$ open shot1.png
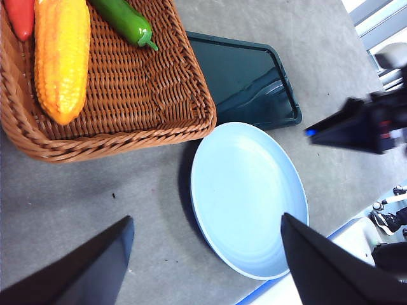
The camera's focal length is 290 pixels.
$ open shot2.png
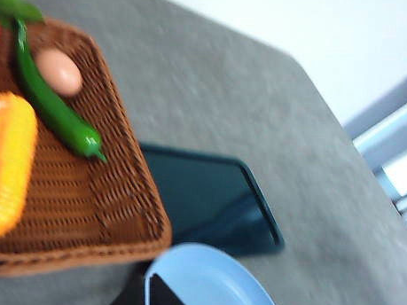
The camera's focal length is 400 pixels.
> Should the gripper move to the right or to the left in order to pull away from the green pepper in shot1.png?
Right.
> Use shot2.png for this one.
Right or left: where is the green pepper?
Left.
